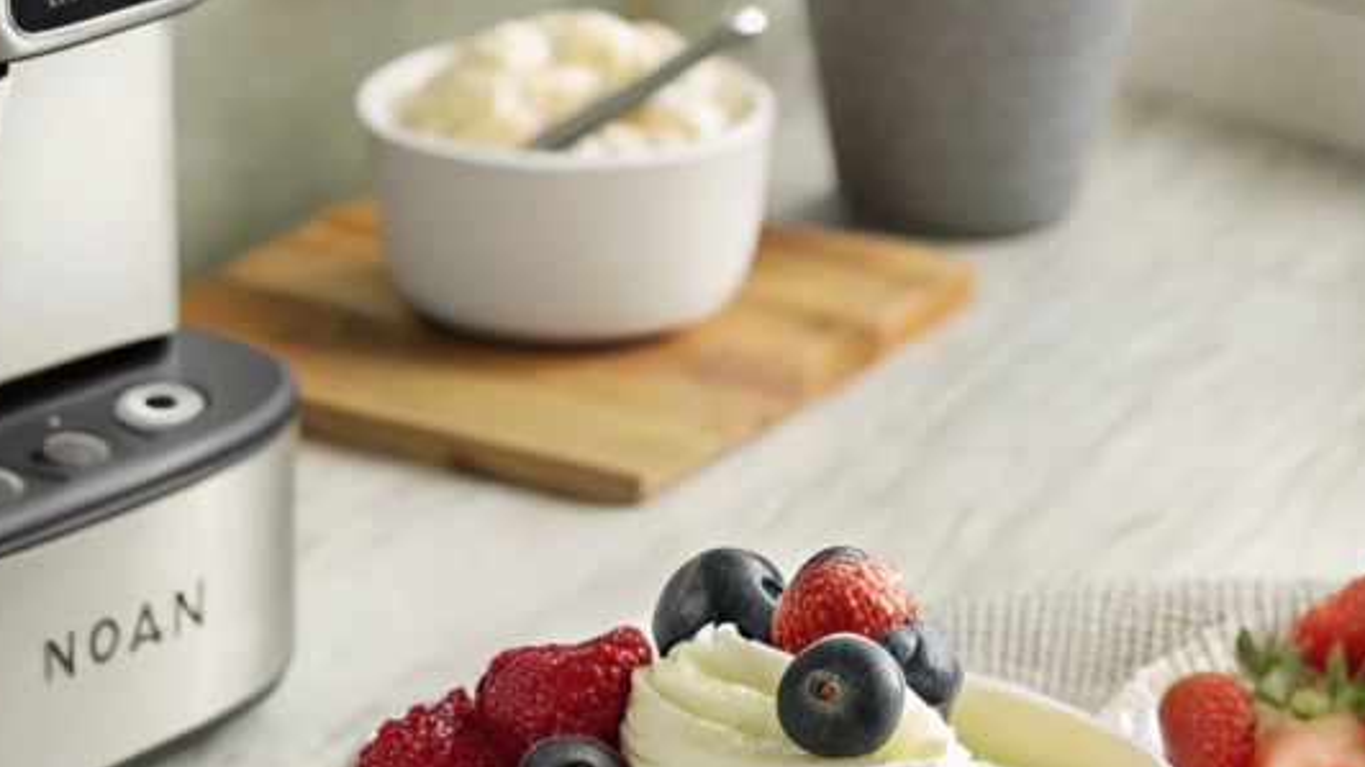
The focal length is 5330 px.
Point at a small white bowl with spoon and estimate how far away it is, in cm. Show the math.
Pixel: (576, 201)
Opposite edges: (381, 221), (771, 175)
Apparent size = √((771 - 381)² + (221 - 175)²) = 393 px
Real size ≈ 10.3 cm
Depth = focal length × real size / apparent size = 5330 × 10.3 / 393 = 139.7 cm
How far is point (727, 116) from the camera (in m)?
1.43
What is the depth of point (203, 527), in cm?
116.4
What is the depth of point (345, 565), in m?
1.31
